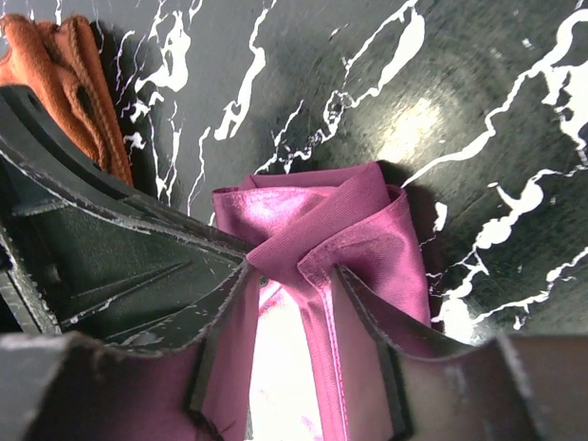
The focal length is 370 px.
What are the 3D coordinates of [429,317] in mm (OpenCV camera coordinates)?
(55, 39, 150)

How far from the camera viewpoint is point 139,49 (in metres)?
0.222

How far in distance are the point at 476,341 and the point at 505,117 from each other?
0.085 meters

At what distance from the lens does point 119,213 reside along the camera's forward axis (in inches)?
4.90

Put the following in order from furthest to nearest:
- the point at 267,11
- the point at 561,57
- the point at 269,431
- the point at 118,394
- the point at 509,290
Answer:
the point at 269,431 > the point at 267,11 > the point at 509,290 > the point at 561,57 > the point at 118,394

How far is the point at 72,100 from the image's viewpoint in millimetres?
220

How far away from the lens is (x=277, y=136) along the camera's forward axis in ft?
0.585

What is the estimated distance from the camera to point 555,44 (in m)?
0.113

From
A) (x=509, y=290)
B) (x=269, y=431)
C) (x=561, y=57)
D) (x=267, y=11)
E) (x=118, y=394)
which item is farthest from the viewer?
(x=269, y=431)

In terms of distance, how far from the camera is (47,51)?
0.231 m

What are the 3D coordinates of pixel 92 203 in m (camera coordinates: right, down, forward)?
(-0.064, -0.005, 0.118)

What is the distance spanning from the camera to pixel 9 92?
0.130 meters

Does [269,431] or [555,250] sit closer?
[555,250]

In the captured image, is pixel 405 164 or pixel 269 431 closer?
pixel 405 164

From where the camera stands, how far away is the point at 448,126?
135 mm

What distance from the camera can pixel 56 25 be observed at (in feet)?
0.760

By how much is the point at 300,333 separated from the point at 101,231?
0.344 feet

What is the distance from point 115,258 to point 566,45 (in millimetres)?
162

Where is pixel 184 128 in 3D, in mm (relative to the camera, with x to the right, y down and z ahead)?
(-63, -53, 214)

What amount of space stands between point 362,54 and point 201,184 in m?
0.115

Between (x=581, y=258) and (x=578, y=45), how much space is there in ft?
0.218

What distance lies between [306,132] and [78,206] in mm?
97

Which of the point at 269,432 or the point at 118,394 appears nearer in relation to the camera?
the point at 118,394
